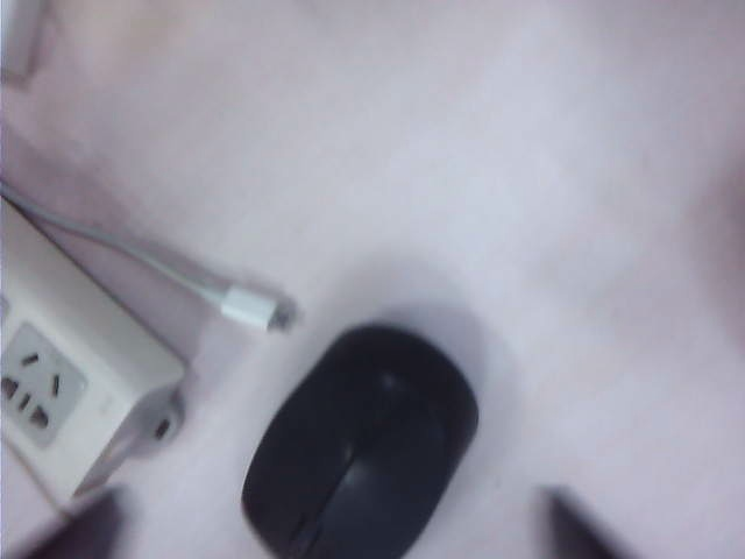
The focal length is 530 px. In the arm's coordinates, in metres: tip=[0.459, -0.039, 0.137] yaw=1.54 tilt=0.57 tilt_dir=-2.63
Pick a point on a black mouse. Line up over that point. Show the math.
Black mouse: pixel (362, 448)
Spot straight below the gripper: (425, 401)
Offset right in the image ≈ -0.019 m
Offset up in the image ≈ -0.016 m
Image right, in the arm's axes = (cos(yaw), sin(yaw)) = (cos(1.54), sin(1.54)) = (0.031, 1.000)
Image up, in the arm's axes = (-sin(yaw), cos(yaw)) = (-1.000, 0.031)
Move = offset right · image right + offset up · image up = -0.019 · (0.031, 1.000) + (-0.016) · (-1.000, 0.031) = (0.015, -0.019) m
New position = tip + move = (0.459, -0.039) + (0.015, -0.019) = (0.474, -0.058) m
Distance to move = √(0.015² + (-0.019)²) = 0.024 m
Lined up already (within 0.02 m)? 0.024 ≥ 0.02, so no
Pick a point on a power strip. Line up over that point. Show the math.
Power strip: pixel (57, 397)
Spot straight below the gripper: (425, 401)
Offset right in the image ≈ -0.132 m
Offset up in the image ≈ -0.009 m
Image right, in the arm's axes = (cos(yaw), sin(yaw)) = (cos(1.54), sin(1.54)) = (0.031, 1.000)
Image up, in the arm's axes = (-sin(yaw), cos(yaw)) = (-1.000, 0.031)
Move = offset right · image right + offset up · image up = -0.132 · (0.031, 1.000) + (-0.009) · (-1.000, 0.031) = (0.005, -0.132) m
New position = tip + move = (0.459, -0.039) + (0.005, -0.132) = (0.464, -0.171) m
Distance to move = √(0.005² + (-0.132)²) = 0.132 m
Lined up already (within 0.02 m)? 0.132 ≥ 0.02, so no
